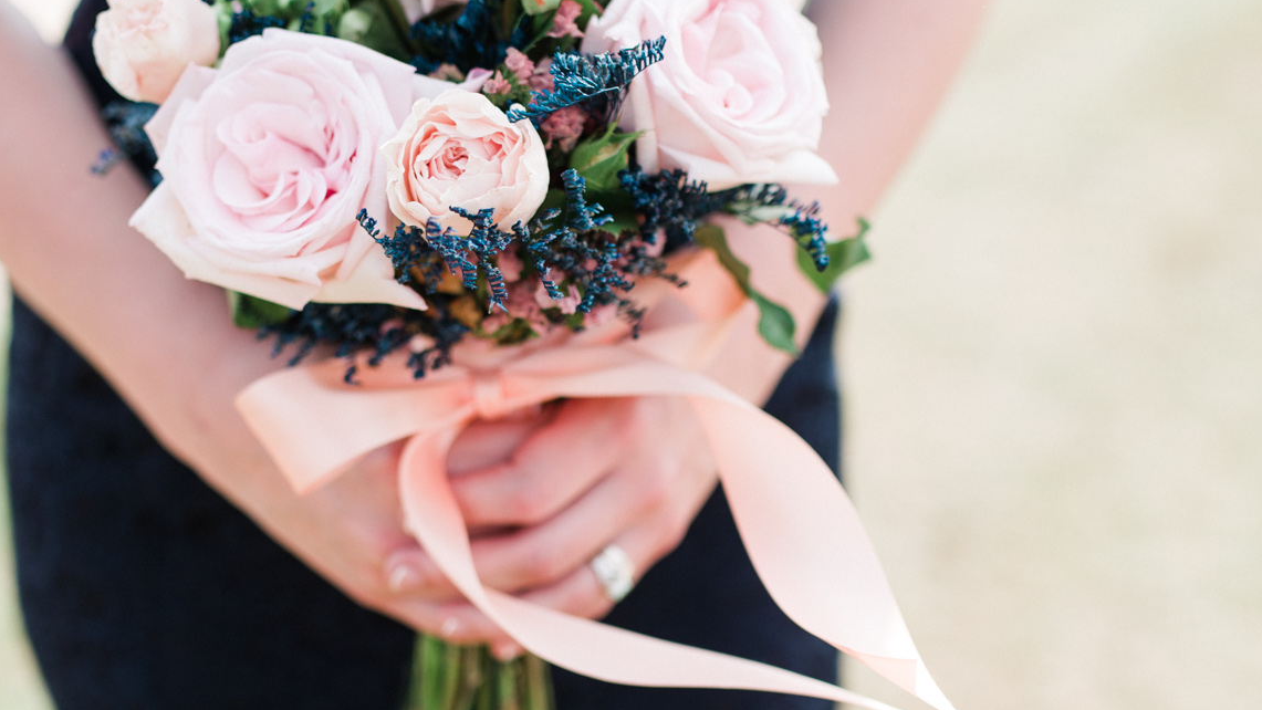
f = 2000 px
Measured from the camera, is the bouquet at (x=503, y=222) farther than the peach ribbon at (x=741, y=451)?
No.
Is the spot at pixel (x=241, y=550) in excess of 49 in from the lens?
No.
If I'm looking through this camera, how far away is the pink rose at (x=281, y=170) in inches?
22.1
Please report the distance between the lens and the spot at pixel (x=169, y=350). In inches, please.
27.6
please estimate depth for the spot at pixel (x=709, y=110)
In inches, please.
22.2
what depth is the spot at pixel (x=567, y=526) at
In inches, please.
26.7
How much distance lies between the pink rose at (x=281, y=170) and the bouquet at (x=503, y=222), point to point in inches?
2.5
